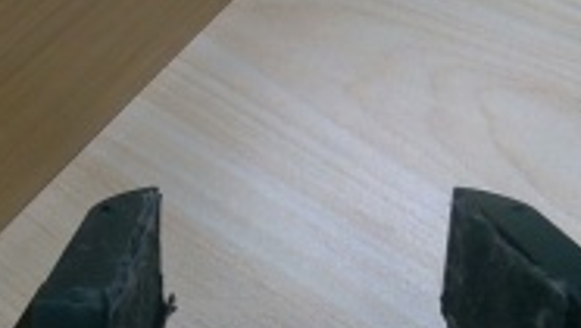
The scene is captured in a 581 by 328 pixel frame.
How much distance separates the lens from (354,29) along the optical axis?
18.5cm

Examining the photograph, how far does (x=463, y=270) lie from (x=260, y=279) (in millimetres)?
61

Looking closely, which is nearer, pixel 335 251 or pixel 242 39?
pixel 335 251

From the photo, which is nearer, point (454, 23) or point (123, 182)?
point (123, 182)

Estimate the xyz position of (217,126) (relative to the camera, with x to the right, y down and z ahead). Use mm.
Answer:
(-18, -9, 167)

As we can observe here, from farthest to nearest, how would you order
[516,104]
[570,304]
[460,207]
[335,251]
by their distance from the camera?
[516,104]
[335,251]
[460,207]
[570,304]

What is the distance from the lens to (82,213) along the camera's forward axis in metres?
0.152

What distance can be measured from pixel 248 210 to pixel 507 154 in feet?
0.207

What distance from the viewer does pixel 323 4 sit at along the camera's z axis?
0.190 m

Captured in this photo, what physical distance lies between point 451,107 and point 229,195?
0.060 m

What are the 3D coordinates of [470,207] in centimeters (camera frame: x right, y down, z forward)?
(2.4, 0.6, 9.2)

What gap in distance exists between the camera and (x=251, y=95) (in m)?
0.172

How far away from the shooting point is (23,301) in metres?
0.140

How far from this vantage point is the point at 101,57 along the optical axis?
15.1 cm

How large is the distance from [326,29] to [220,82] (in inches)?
1.31

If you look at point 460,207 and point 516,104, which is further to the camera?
point 516,104

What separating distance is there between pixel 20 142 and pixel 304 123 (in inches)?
2.63

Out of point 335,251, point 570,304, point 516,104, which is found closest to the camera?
point 570,304

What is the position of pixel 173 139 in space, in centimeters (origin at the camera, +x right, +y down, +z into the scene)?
(-2.9, -0.6, 16.4)

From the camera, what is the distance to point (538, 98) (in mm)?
174

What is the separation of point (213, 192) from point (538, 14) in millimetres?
103

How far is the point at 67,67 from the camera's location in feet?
0.464

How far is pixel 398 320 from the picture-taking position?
0.141 meters
